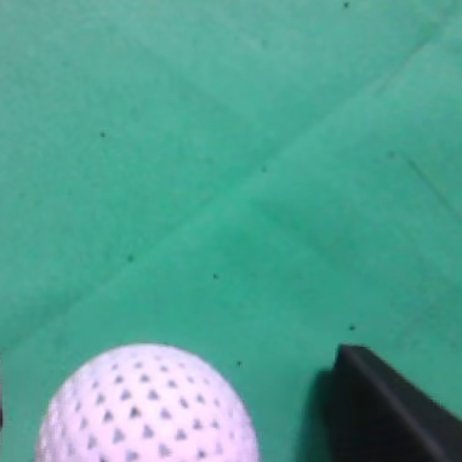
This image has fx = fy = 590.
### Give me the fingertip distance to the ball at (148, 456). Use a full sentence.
Measured from the fingertips, the ball at (148, 456) is 2.7 cm away.

